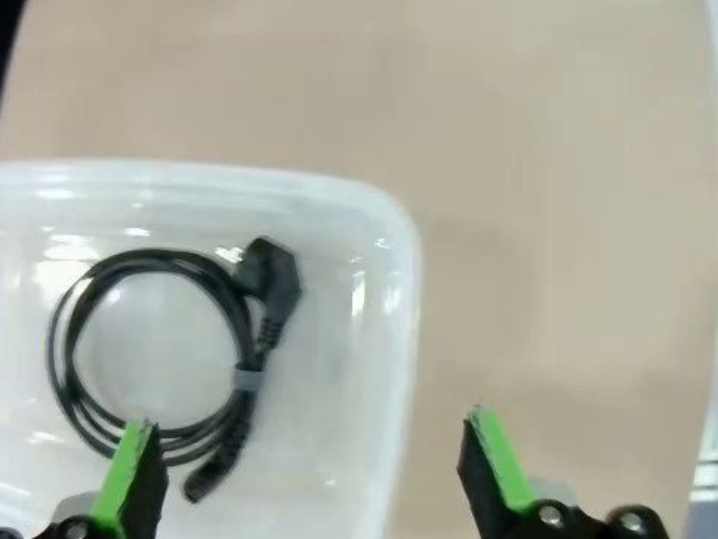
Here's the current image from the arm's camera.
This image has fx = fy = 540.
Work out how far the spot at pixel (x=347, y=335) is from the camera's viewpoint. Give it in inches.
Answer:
Approximately 14 inches.
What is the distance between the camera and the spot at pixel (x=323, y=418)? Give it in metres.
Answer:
Approximately 0.35 metres.
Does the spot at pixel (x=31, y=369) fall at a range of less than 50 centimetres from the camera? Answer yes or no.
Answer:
Yes.
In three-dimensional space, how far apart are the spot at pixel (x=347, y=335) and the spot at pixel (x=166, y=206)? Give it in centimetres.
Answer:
Approximately 14 centimetres.
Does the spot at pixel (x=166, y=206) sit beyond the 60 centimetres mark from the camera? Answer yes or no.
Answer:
No.
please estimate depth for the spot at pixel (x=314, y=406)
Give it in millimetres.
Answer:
Approximately 348 millimetres.
